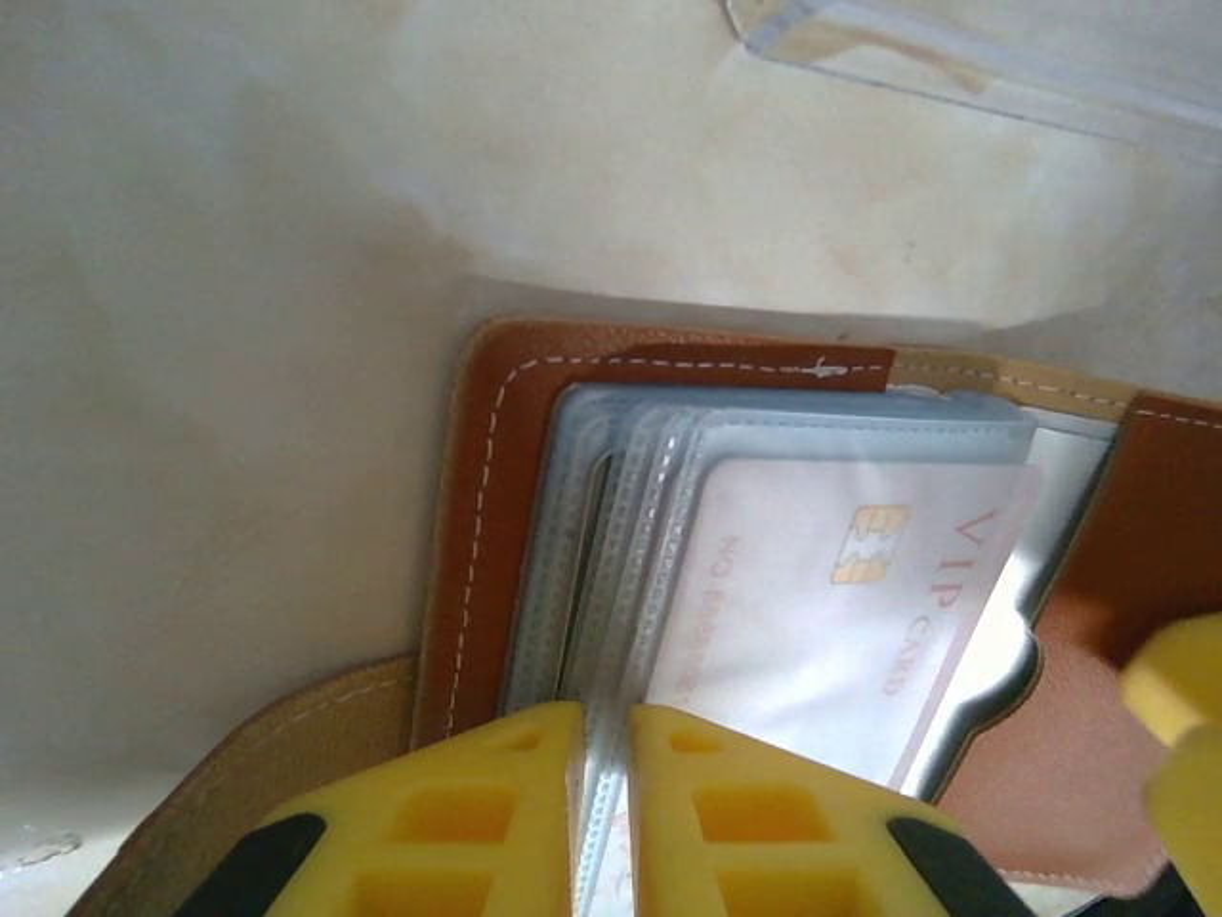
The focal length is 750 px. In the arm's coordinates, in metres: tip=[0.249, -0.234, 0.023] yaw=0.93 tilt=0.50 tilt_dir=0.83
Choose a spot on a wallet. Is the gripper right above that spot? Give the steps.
Wallet: pixel (1041, 791)
Where the gripper would land: (604, 738)
Gap right in the image ≈ 0.093 m
Gap up in the image ≈ -0.054 m
Image right, in the arm's axes = (cos(yaw), sin(yaw)) = (cos(0.93), sin(0.93)) = (0.598, 0.802)
Image up, in the arm's axes = (-sin(yaw), cos(yaw)) = (-0.802, 0.598)
Move = gap right × image right + gap up × image up = 0.093 × (0.598, 0.802) + (-0.054) × (-0.802, 0.598) = (0.099, 0.042) m
Goal = tip + move = (0.249, -0.234) + (0.099, 0.042) = (0.348, -0.192) m
Length of the move = √(0.099² + 0.042²) = 0.108 m
Lined up (within 0.02 m)? 0.108 ≥ 0.02, so no
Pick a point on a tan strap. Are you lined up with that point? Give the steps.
Tan strap: pixel (346, 725)
Where the gripper would land: (604, 738)
Gap right in the image ≈ -0.029 m
Gap up in the image ≈ 0.007 m
Image right, in the arm's axes = (cos(yaw), sin(yaw)) = (cos(0.93), sin(0.93)) = (0.598, 0.802)
Image up, in the arm's axes = (-sin(yaw), cos(yaw)) = (-0.802, 0.598)
Move = gap right × image right + gap up × image up = -0.029 × (0.598, 0.802) + 0.007 × (-0.802, 0.598) = (-0.023, -0.019) m
Goal = tip + move = (0.249, -0.234) + (-0.023, -0.019) = (0.226, -0.253) m
Length of the move = √((-0.023)² + (-0.019)²) = 0.030 m
Lined up (within 0.02 m)? 0.030 ≥ 0.02, so no
